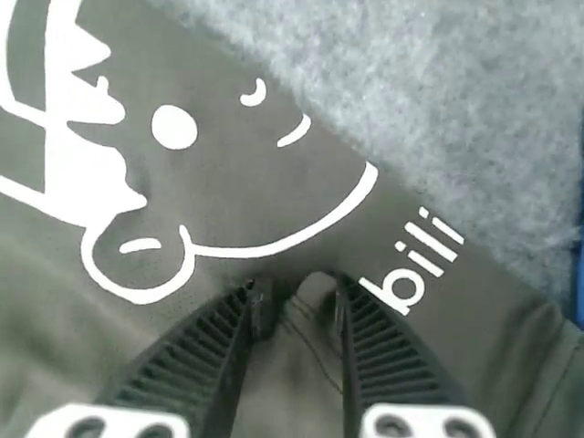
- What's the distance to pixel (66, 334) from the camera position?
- 118 mm.
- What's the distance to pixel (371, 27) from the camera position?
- 119 mm.
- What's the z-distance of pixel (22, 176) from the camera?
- 109 mm.
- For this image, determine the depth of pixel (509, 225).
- 135 mm.
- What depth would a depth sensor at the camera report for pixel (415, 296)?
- 124 mm.
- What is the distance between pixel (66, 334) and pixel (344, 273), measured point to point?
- 82 mm.
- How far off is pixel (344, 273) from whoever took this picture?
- 122 mm.
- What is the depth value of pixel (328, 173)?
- 118 mm.
